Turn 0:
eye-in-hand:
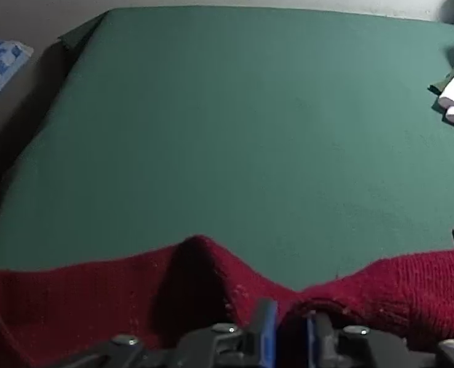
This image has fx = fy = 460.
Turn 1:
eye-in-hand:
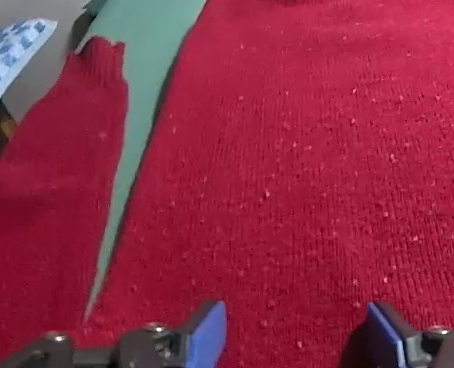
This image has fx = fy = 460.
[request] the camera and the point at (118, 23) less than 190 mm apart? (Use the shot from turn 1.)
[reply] No.
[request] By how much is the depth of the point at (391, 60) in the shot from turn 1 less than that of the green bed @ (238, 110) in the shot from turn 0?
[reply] 171 mm.
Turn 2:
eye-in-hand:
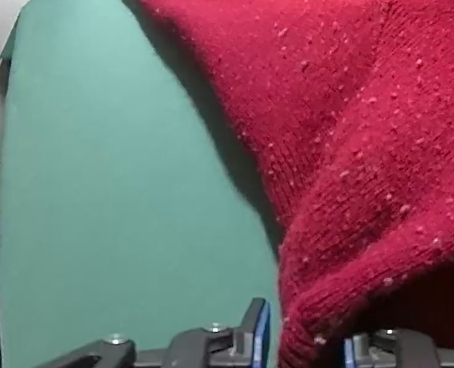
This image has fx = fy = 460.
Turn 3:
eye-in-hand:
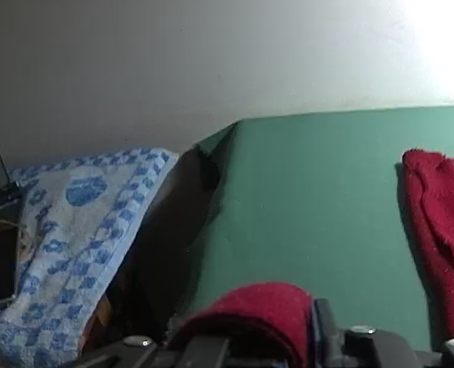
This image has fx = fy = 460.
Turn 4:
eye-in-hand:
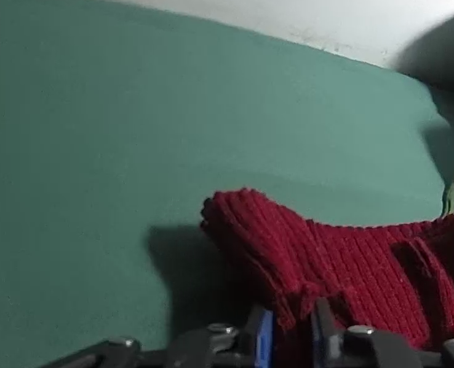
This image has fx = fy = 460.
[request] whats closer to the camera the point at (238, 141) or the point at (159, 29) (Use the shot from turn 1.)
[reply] The point at (238, 141).
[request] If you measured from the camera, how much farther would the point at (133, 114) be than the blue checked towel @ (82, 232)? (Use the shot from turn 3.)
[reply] Around 229 mm.
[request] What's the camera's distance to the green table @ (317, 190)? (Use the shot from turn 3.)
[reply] Around 589 mm.
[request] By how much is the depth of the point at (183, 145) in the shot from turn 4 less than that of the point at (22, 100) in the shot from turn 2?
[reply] 218 mm.
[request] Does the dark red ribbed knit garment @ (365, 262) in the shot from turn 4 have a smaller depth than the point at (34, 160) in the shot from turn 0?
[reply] Yes.
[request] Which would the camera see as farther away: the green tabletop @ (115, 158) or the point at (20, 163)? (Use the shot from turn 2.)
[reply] The point at (20, 163).
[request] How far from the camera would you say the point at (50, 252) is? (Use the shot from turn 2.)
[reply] Around 302 mm.
